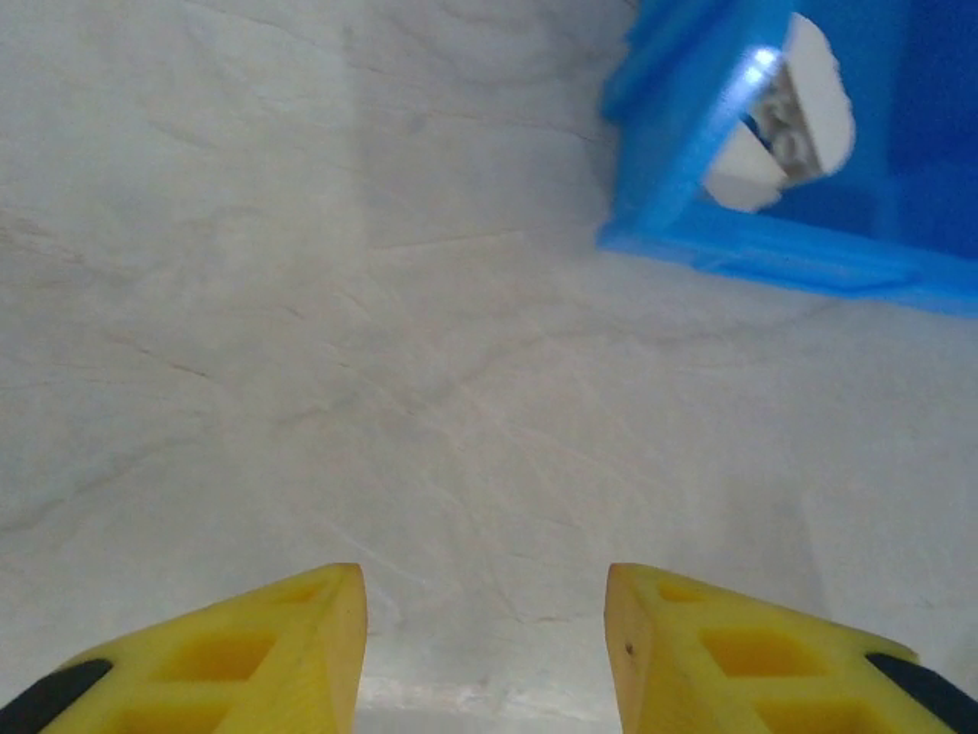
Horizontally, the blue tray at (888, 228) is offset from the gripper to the right.
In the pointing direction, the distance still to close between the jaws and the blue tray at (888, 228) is 0.20 metres.
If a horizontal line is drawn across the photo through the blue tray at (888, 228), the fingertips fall below it.
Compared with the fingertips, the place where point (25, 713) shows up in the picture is lower.
